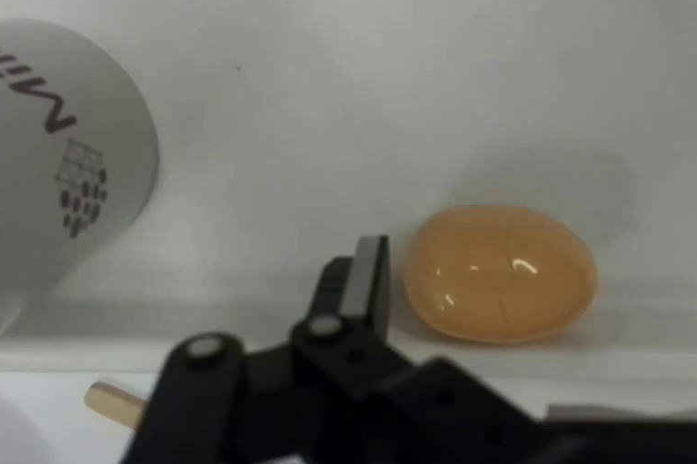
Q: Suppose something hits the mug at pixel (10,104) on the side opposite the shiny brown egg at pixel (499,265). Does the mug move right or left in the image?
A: right
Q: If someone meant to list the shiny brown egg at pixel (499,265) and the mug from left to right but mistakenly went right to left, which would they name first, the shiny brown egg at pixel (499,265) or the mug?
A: the shiny brown egg
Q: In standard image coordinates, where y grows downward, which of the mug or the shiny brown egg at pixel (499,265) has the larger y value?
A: the shiny brown egg
